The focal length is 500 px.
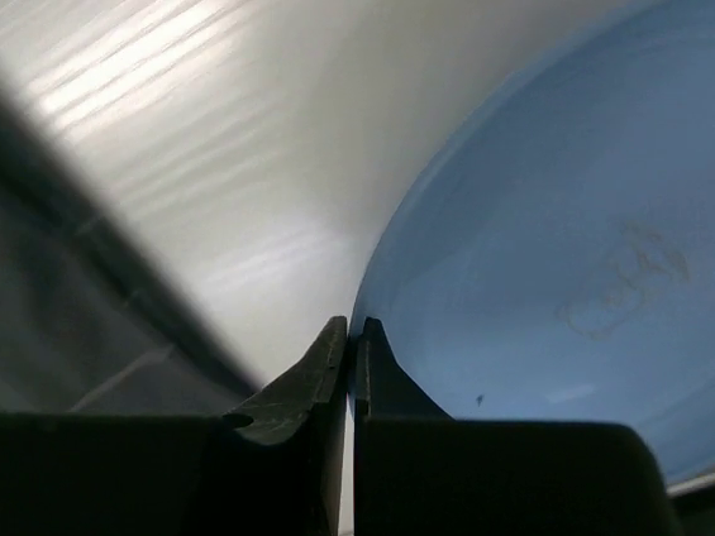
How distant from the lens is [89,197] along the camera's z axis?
16.2cm

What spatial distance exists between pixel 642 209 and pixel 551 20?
0.219 feet

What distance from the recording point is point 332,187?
162 mm

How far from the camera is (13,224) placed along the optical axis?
0.161 meters

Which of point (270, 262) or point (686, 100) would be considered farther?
point (270, 262)

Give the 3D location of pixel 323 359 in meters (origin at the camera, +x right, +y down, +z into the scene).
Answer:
(-0.007, 0.020, 0.108)

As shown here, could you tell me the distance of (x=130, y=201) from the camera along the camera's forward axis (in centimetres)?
16.3

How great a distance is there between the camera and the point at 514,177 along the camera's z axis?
0.151 meters

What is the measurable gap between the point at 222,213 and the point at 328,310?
53 mm

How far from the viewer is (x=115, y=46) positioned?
13.8 centimetres

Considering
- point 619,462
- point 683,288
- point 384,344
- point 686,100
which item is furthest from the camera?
point 683,288

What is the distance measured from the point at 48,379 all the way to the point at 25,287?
0.152ft

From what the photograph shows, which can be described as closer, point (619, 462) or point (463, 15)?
point (619, 462)

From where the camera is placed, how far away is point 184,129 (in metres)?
0.151

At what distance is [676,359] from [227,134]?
0.187 meters

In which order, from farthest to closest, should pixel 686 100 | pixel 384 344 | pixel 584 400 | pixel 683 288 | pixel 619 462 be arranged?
pixel 584 400
pixel 683 288
pixel 686 100
pixel 384 344
pixel 619 462

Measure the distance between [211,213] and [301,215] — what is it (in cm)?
3.0

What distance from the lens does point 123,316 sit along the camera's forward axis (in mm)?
182

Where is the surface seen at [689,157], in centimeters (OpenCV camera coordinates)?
(10.3, -3.4, 15.0)

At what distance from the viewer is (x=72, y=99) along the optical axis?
0.146 metres

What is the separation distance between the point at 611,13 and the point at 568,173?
0.045 meters

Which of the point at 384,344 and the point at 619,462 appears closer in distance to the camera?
the point at 619,462

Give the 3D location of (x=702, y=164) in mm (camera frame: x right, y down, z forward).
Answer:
(109, -32, 151)
